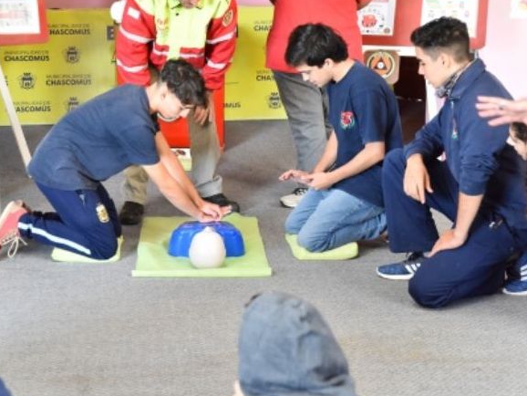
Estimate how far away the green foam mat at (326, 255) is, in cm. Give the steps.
Edge pixels: (288, 246), (358, 254)
Actual size ≈ 28.5 cm
Size in the image = √((358 - 288)² + (254 - 246)²) = 70 px
Focal length ≈ 850 px
Distance from the camera = focal length · actual size / size in the image = 850 · 28.5 / 70 = 346.1 cm
